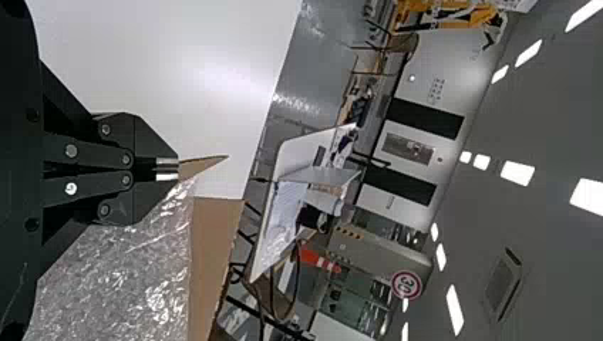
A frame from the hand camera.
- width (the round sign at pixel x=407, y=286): 1.4ft
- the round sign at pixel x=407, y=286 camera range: 15.2ft
